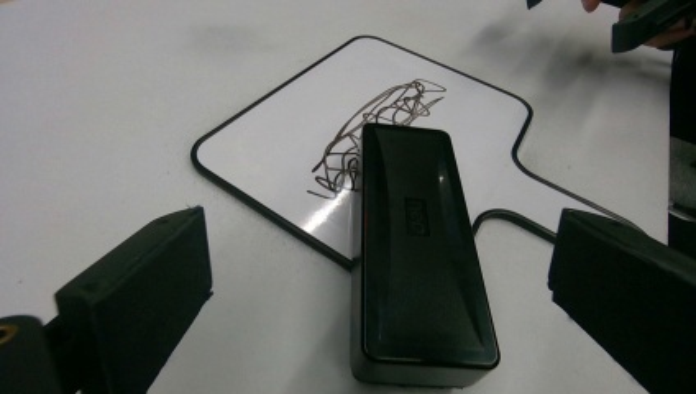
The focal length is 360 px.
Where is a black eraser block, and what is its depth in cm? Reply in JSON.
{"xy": [424, 343], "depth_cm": 12.6}
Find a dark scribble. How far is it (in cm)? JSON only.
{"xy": [399, 105], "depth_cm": 25.7}
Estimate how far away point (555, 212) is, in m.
0.207
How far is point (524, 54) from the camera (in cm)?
33.7
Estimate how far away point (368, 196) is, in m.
0.162
